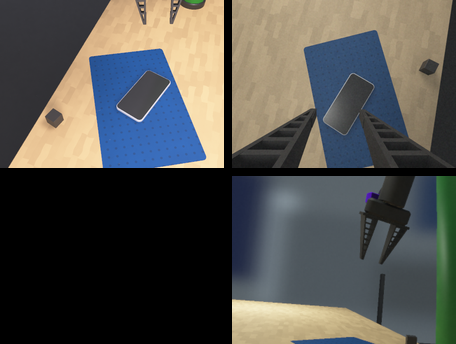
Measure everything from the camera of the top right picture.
The separation between the fingertips and the block measures 298 millimeters.
Relative to the jaws, the side-to-side position of the phone is 25 millimeters right.
Ignoring sideways offset, the phone is ahead of the fingertips along the approach axis by 196 millimeters.
